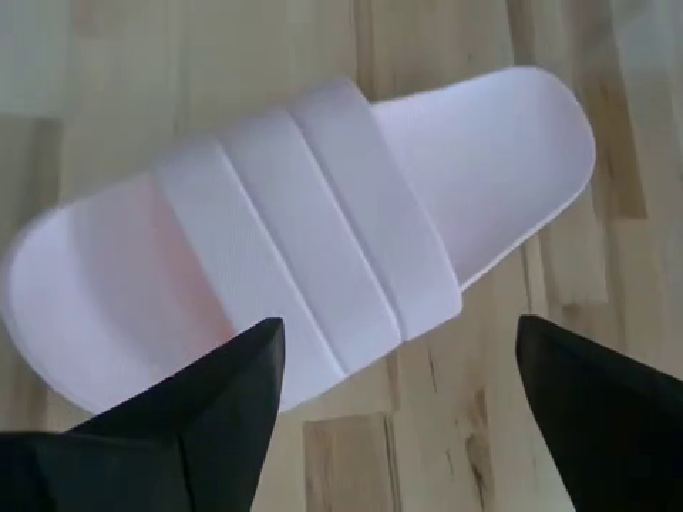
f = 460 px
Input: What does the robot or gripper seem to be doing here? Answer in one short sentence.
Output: It seems to be reaching down to pick up a piece of footwear.
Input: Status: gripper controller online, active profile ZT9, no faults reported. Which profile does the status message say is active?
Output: Profile ZT9
Input: Can you see whether the spot at (36,268) or the spot at (458,414) is farther from the camera?
Output: Comparing the spot at (36,268) with the spot at (458,414), the object at greater depth is the spot at (458,414).
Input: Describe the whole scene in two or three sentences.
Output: A pale slide sandal with a wide ridged strap lies at an angle on a wooden surface made of light and darker strips. Two black gripper fingers come in from the bottom corners, with the left one overlapping part of the sandal.
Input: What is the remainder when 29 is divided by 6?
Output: The remainder is 5
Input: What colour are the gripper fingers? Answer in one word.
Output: Black
